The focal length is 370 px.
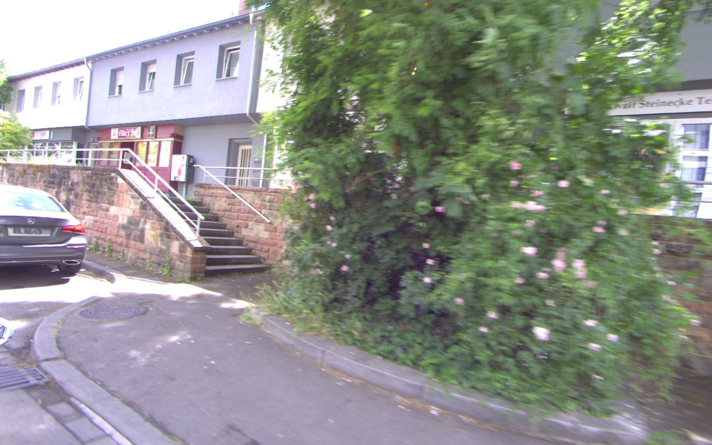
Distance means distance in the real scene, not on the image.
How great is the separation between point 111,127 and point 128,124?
1731mm

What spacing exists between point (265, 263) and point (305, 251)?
515 cm

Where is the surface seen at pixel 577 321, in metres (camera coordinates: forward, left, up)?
(2.73, -1.64, -0.64)

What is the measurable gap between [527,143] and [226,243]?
7.13m

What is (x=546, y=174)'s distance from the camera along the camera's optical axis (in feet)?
10.7

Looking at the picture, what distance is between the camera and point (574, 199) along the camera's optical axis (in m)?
2.91

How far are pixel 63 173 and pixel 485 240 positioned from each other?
11.0 m

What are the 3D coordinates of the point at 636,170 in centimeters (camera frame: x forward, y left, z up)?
(314, -239, 51)

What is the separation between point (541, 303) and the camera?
9.05ft

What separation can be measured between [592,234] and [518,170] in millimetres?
780

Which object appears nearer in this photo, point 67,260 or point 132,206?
point 67,260

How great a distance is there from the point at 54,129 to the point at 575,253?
2574cm

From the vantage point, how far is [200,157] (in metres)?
14.7

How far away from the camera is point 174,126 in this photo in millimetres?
14974

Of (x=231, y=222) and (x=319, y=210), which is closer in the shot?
(x=319, y=210)

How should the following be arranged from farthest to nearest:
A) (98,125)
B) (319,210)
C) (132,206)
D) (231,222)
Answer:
(98,125) → (231,222) → (132,206) → (319,210)

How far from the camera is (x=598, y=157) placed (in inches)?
128

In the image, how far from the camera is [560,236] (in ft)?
9.29

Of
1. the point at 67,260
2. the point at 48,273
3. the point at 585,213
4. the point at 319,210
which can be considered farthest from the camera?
the point at 48,273

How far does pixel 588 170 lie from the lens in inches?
115

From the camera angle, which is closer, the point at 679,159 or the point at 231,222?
the point at 679,159

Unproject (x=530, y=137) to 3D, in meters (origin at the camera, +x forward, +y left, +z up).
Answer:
(2.60, -1.23, 0.65)

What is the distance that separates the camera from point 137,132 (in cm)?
1620
